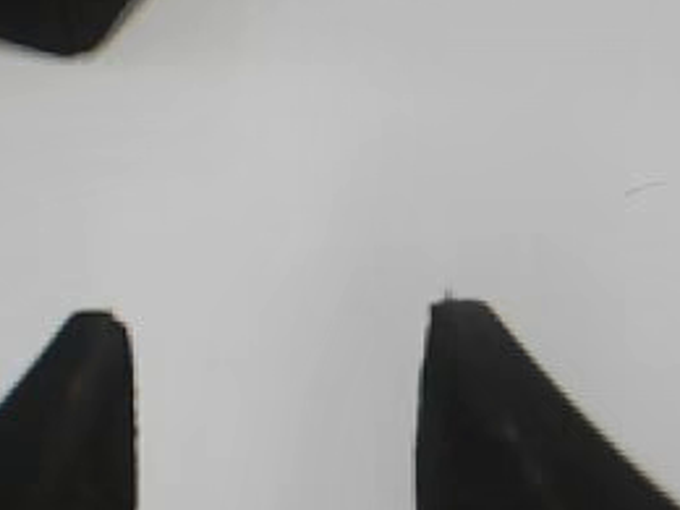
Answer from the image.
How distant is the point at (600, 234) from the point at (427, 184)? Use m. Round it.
about 0.06 meters

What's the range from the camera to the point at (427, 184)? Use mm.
about 418 millimeters

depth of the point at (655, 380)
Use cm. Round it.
about 38 centimeters

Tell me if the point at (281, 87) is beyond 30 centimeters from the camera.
yes

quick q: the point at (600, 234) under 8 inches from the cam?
no

